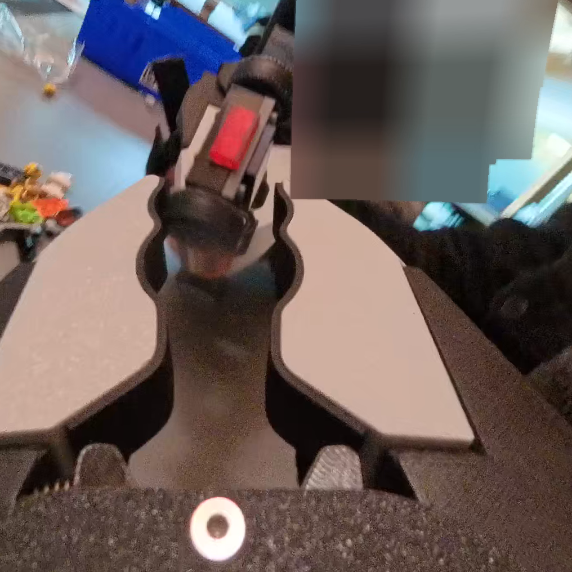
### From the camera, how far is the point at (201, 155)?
approx. 10.8 centimeters

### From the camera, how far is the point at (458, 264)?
approx. 45.2 centimeters

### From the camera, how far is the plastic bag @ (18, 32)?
approx. 44.2 centimeters

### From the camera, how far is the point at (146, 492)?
approx. 5.5 centimeters

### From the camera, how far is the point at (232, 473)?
approx. 24.8 centimeters

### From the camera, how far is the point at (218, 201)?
approx. 10.6 centimeters

